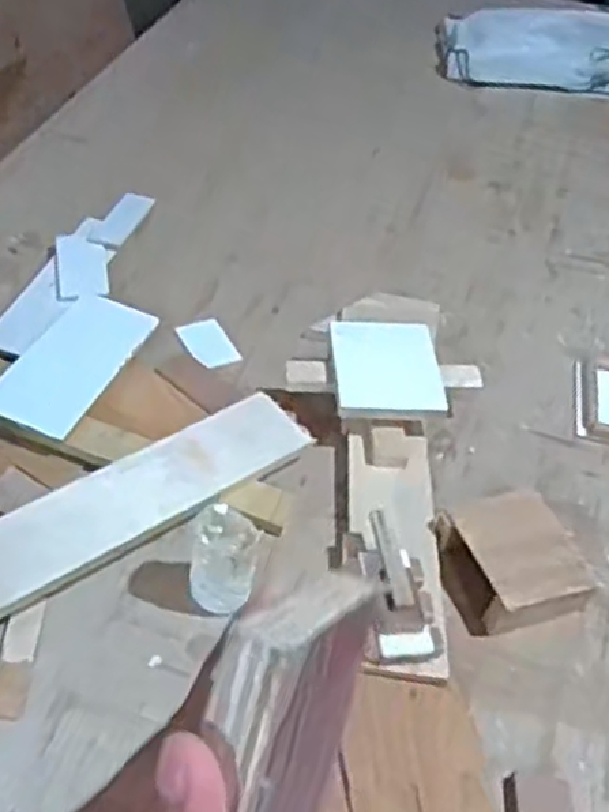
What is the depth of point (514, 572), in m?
0.91
